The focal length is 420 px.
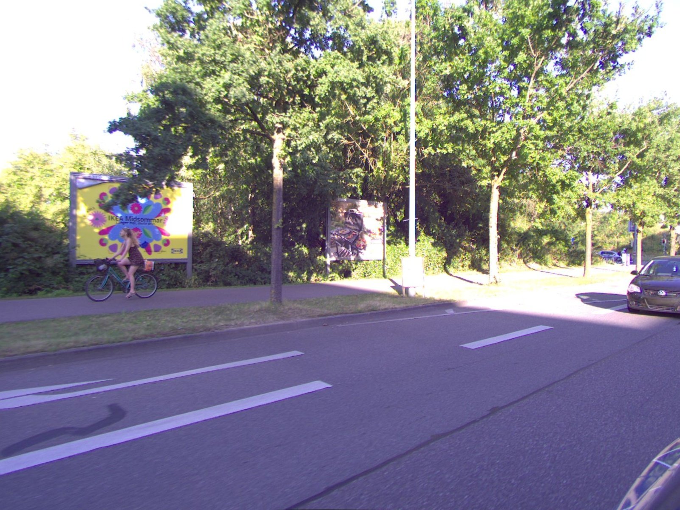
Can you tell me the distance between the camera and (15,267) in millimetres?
11590

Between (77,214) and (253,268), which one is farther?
(253,268)

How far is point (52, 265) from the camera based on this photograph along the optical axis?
12.4 meters

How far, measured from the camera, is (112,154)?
686cm

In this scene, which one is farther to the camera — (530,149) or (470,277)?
(470,277)

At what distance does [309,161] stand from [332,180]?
5.09ft

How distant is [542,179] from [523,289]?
6.04m

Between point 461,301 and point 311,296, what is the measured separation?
13.9 feet

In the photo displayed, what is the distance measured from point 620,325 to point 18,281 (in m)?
15.3

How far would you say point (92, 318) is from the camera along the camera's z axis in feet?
26.3

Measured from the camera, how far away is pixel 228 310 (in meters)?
8.94

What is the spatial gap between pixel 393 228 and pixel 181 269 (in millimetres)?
13298

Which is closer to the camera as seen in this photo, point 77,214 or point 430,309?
point 430,309

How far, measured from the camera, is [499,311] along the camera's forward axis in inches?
416

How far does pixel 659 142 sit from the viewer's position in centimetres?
2014

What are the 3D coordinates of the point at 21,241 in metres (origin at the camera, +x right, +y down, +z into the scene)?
(-9.47, -0.39, 12.25)

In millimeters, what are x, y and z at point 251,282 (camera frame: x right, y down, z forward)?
(-3322, 1005, 15802)

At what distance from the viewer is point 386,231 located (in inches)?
982

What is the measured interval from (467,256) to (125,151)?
22080 millimetres

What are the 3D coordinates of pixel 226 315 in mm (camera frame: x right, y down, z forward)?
(-2275, 1166, 8374)

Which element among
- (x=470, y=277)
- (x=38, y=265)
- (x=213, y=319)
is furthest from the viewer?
(x=470, y=277)

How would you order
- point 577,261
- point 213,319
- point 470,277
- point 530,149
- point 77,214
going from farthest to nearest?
point 577,261
point 470,277
point 530,149
point 77,214
point 213,319

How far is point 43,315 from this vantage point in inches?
313
